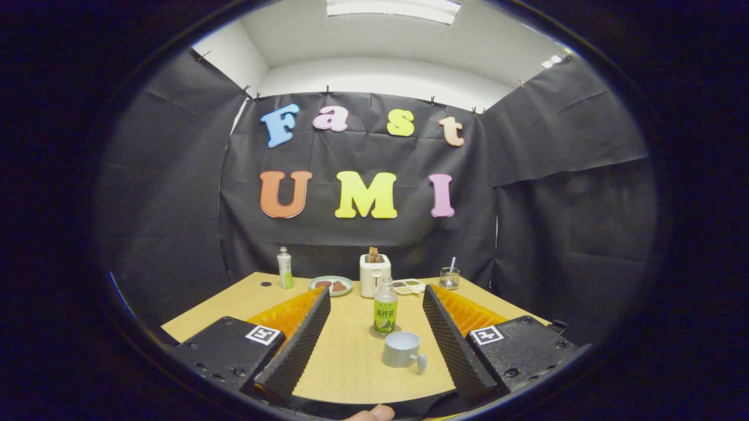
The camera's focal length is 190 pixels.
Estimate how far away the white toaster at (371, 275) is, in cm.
72.3
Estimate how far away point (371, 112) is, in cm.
105.2
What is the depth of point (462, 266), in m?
1.071
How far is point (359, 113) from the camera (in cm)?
104.4
